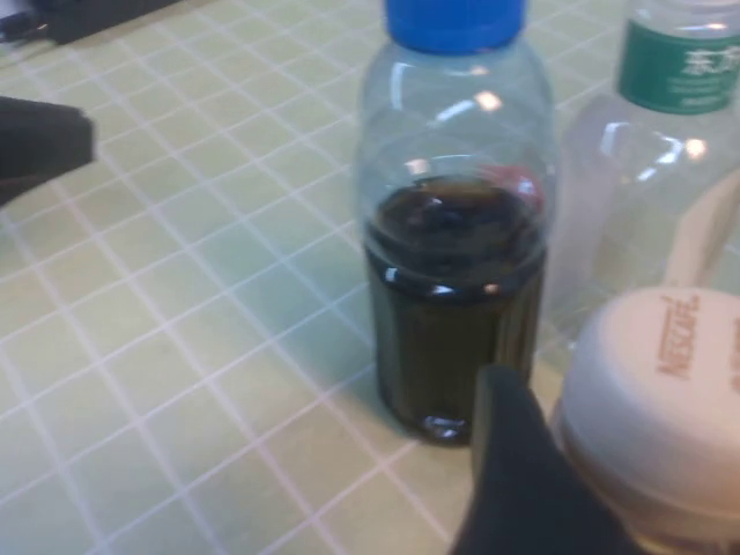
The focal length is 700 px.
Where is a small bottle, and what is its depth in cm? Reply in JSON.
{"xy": [456, 168], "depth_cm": 22.4}
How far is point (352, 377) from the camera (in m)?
0.35
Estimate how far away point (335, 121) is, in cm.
49.4
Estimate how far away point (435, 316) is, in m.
0.25
